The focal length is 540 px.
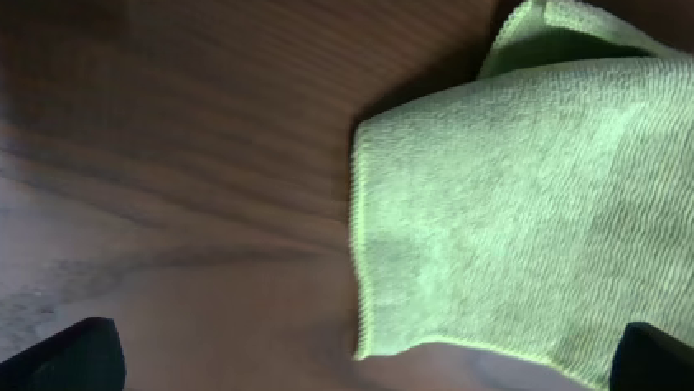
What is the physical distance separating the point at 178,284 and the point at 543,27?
160 millimetres

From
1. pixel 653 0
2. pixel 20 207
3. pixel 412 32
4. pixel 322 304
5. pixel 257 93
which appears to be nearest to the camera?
pixel 20 207

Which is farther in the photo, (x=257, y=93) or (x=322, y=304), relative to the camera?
(x=322, y=304)

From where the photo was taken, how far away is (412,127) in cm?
19.1

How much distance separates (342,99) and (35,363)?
13.2 cm

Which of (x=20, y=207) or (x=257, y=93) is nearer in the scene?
(x=20, y=207)

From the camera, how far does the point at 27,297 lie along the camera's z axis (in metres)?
0.160

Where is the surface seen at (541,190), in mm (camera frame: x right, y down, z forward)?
(73, -2, 199)

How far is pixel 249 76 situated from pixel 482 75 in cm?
9.8

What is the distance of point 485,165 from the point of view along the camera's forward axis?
19.4 centimetres

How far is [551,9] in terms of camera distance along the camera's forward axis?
18.9 cm

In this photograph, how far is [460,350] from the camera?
284mm

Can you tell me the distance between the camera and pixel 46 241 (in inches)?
6.15

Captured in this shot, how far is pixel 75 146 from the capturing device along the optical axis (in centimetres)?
15.0

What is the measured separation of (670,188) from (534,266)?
0.059 m

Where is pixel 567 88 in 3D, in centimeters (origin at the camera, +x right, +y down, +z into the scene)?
(7.4, -3.6, 17.5)

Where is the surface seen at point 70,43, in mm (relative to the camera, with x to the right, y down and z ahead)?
(-72, -40, 139)

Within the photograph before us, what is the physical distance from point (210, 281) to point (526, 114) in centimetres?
12.3

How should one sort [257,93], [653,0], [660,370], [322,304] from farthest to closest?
[653,0], [322,304], [257,93], [660,370]

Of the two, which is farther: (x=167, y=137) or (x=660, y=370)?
(x=167, y=137)

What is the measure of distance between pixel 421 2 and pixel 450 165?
6.0 cm

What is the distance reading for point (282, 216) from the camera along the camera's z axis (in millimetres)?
194

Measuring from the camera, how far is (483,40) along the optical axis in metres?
0.211
